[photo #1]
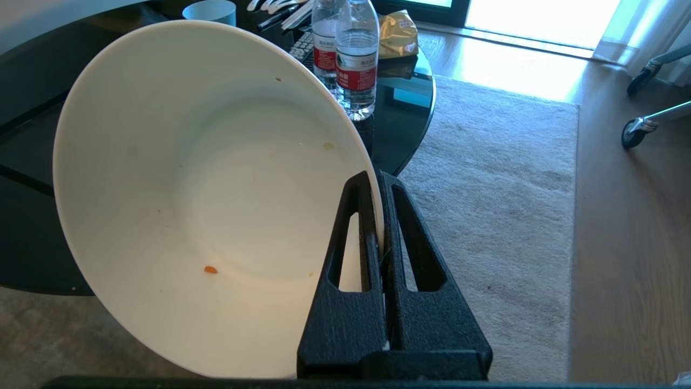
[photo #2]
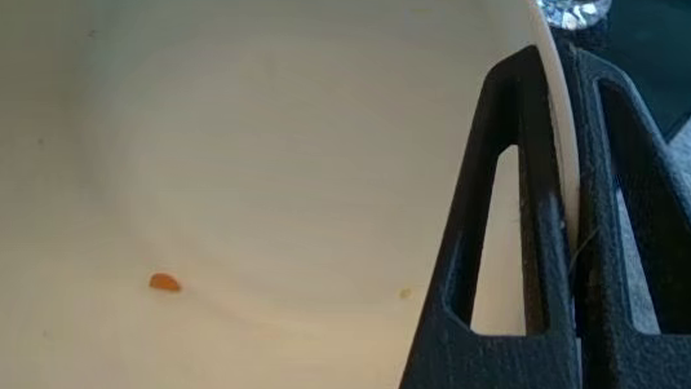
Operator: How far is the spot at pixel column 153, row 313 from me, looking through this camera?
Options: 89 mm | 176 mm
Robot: 176 mm
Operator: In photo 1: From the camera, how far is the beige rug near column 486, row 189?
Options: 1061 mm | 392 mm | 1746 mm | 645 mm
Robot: 1061 mm
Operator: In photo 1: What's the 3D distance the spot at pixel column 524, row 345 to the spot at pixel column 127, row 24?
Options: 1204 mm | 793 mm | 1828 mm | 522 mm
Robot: 1204 mm
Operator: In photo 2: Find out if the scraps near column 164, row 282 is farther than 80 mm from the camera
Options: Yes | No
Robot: Yes
